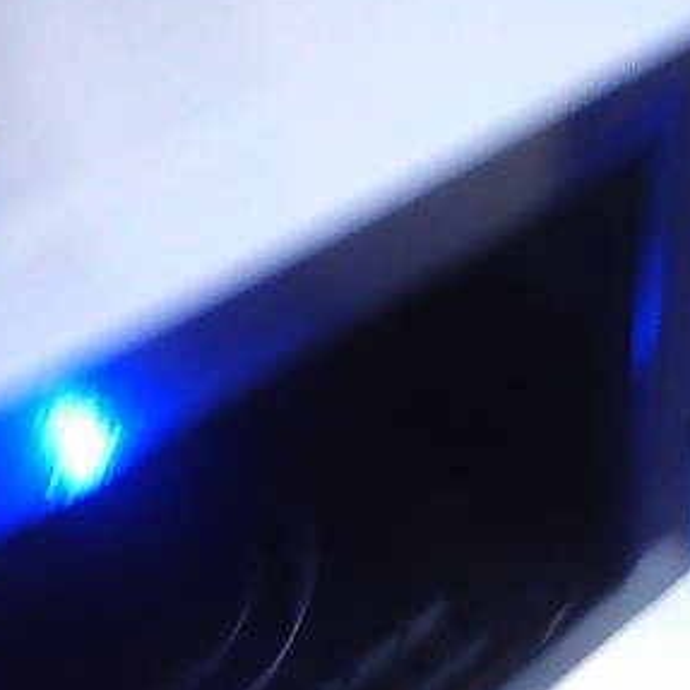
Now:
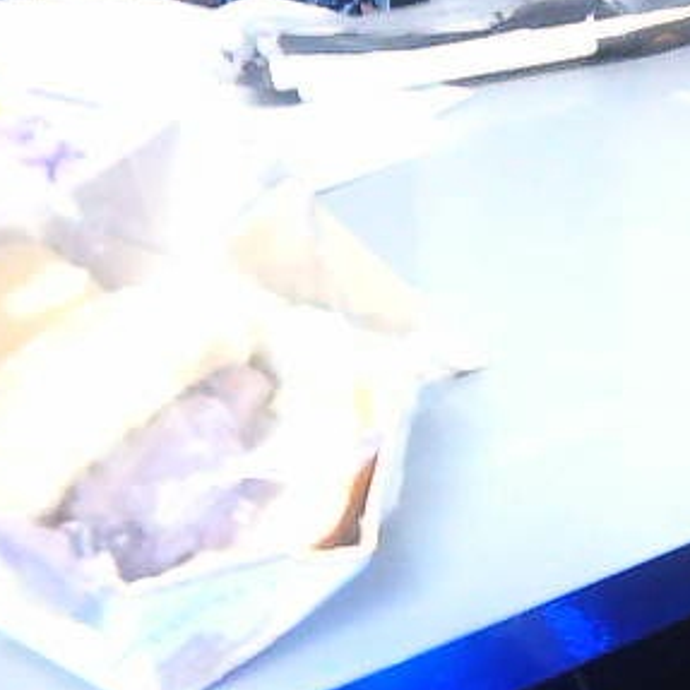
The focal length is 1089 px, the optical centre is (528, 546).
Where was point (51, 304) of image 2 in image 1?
out of view
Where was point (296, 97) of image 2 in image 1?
out of view
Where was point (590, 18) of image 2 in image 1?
out of view
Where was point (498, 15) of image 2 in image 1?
out of view
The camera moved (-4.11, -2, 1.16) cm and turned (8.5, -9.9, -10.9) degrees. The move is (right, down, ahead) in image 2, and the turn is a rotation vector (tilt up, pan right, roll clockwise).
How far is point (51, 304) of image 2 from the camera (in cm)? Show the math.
Same point in image 1: out of view, so can't triangulate
Depth by eye ≈ 14.2 cm
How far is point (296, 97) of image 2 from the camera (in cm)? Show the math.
Same point in image 1: out of view, so can't triangulate
Depth by eye ≈ 33.2 cm
